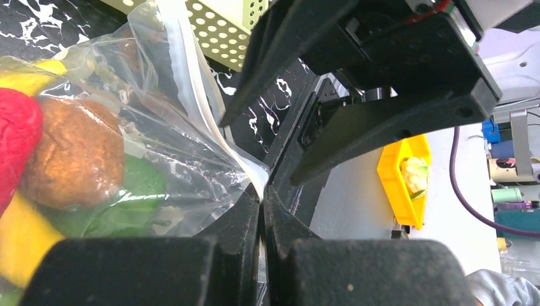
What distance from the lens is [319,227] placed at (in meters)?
0.502

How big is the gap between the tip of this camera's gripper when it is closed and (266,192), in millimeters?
25

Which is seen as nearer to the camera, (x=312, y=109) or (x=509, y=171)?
(x=312, y=109)

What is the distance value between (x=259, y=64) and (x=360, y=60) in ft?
0.208

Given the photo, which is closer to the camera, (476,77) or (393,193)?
(476,77)

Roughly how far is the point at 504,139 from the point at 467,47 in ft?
10.457

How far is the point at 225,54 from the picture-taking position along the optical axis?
0.337 m

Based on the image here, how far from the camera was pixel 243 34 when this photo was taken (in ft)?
0.965

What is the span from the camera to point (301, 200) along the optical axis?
1.534 feet

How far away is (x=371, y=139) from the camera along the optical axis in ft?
0.556

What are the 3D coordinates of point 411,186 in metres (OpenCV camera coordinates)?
(0.459, 0.097, 0.860)

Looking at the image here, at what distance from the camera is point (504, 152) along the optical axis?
244.6 centimetres

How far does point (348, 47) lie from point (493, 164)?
3.024 m

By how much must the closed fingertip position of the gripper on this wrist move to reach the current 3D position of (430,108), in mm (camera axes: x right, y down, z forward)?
(91, -43, -4)

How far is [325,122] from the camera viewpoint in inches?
20.59

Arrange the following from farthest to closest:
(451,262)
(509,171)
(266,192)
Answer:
(509,171) > (266,192) > (451,262)

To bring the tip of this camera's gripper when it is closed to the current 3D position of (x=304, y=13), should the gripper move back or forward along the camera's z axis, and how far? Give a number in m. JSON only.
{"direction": "back", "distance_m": 0.018}

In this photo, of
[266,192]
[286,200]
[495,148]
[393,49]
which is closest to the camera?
[266,192]

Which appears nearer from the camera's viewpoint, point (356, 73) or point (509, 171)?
point (356, 73)

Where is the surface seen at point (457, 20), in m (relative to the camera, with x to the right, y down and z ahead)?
(0.087, -0.061, 0.123)

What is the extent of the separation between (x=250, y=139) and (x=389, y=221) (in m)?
0.593

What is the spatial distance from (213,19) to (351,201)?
48.7 cm

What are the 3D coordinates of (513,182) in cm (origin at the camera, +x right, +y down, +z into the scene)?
(215.3, 23.4, 235.4)

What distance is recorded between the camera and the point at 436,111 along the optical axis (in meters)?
0.145

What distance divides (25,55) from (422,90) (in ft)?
0.936

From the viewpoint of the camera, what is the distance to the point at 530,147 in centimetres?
69.5

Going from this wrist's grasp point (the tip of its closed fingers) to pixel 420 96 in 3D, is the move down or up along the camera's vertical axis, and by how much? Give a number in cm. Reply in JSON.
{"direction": "up", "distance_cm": 5.1}
